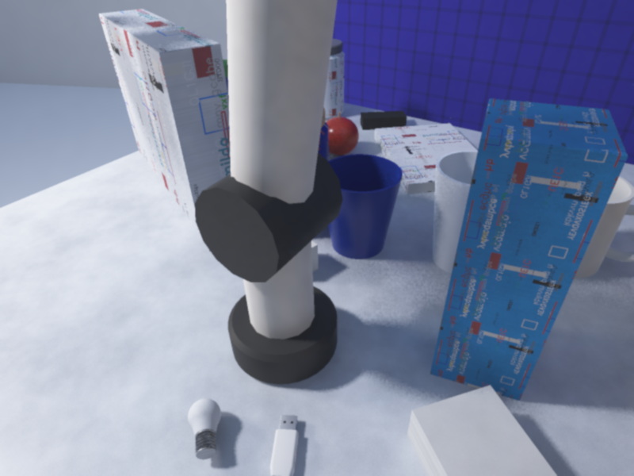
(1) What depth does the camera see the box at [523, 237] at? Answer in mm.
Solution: 246
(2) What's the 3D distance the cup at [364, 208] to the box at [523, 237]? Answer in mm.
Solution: 184
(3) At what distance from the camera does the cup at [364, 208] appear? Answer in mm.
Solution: 412
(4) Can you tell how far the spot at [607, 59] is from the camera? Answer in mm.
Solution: 687
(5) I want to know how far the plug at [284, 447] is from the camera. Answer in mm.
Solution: 290
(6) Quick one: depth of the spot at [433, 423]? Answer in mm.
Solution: 277
